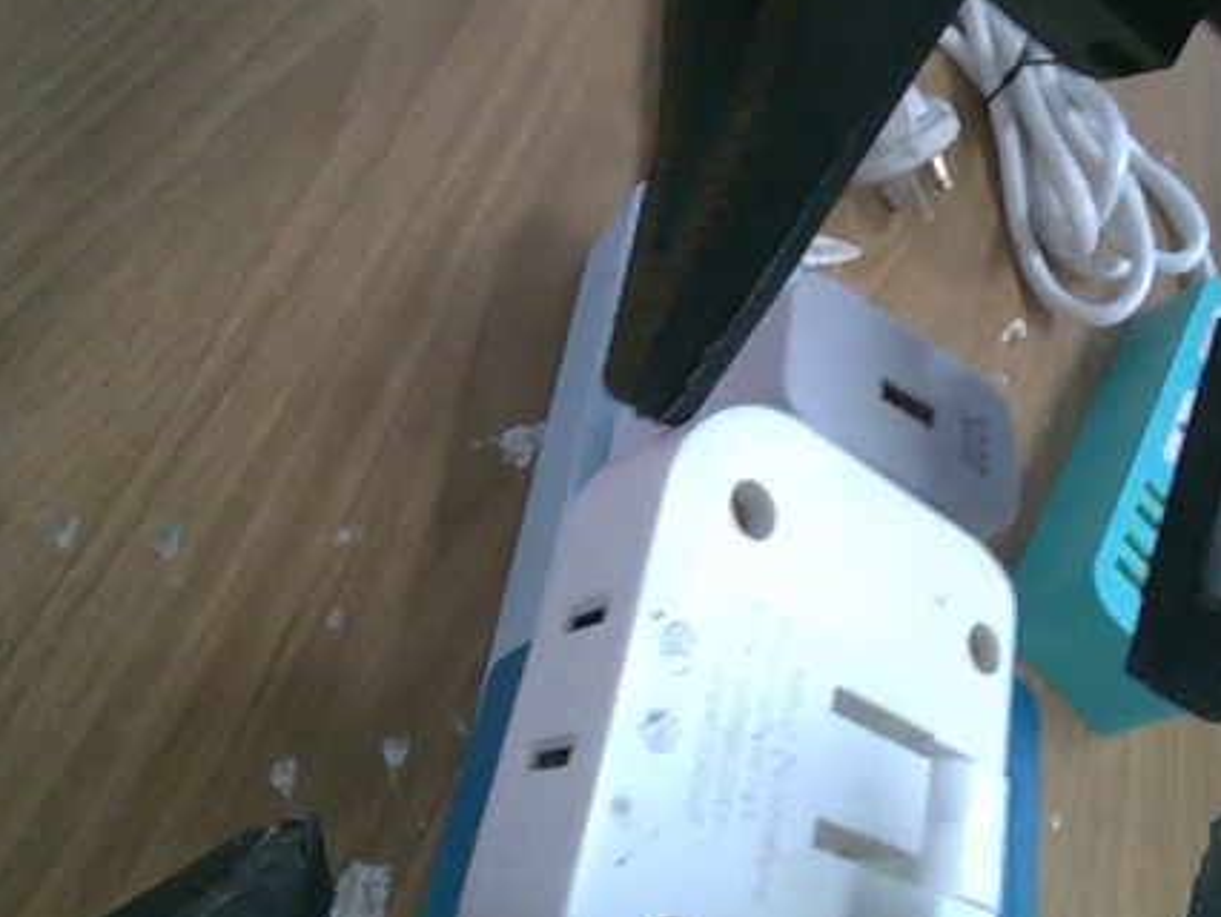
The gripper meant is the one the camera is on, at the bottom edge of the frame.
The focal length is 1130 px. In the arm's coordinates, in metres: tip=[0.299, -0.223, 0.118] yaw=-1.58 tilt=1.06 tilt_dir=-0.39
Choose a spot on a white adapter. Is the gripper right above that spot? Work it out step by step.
White adapter: at (729, 915)
Going straight down, the gripper lands at: (755, 893)
Gap right in the image ≈ -0.004 m
Gap up in the image ≈ -0.002 m
Image right, in the arm's axes = (cos(yaw), sin(yaw)) = (cos(-1.58), sin(-1.58)) = (-0.009, -1.000)
Image up, in the arm's axes = (-sin(yaw), cos(yaw)) = (1.000, -0.009)
Move = gap right × image right + gap up × image up = -0.004 × (-0.009, -1.000) + (-0.002) × (1.000, -0.009) = (-0.002, 0.004) m
Target = tip + move = (0.299, -0.223) + (-0.002, 0.004) = (0.297, -0.219) m
Length of the move = √((-0.002)² + 0.004²) = 0.004 m
Lined up (within 0.02 m)? 0.004 < 0.02, so yes
